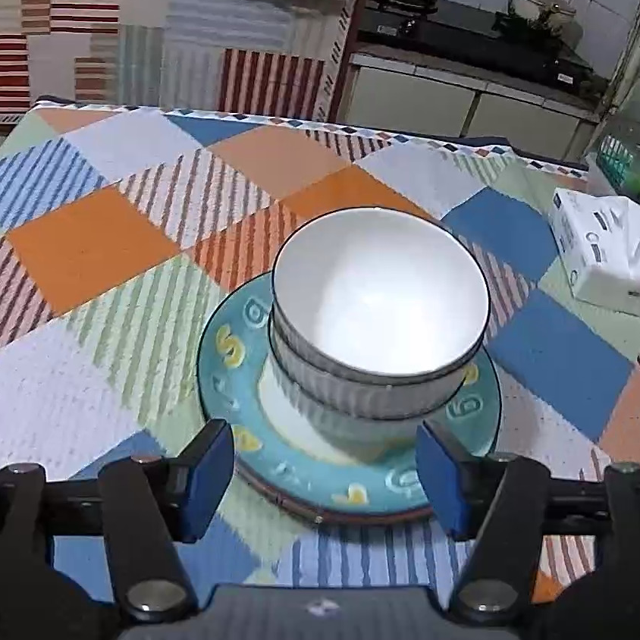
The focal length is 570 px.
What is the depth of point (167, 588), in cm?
6.2
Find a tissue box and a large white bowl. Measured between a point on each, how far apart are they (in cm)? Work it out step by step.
Tissue box: pixel (596, 233), depth ≈ 51.0 cm
Large white bowl: pixel (377, 294), depth ≈ 31.7 cm
Offset across the image ≈ 25.0 cm
Depth offset = 51.0 - 31.7 = 19.3 cm
Total distance = √(offset across the image² + depth offset²) = √(25.0² + 19.3²) = 31.6 cm
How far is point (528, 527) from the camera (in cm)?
7.7
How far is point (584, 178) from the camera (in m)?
0.717
